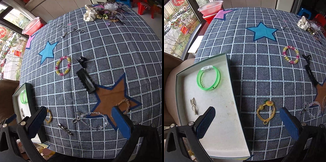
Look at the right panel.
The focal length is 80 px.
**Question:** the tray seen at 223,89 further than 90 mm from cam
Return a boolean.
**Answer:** True

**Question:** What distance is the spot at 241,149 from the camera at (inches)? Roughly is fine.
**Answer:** 6 in.

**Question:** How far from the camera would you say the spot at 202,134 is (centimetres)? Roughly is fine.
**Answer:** 6 cm.

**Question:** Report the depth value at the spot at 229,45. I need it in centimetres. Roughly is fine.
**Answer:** 24 cm.

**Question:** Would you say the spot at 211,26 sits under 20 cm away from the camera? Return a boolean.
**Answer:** False

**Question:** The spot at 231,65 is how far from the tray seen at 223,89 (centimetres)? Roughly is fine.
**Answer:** 7 cm.

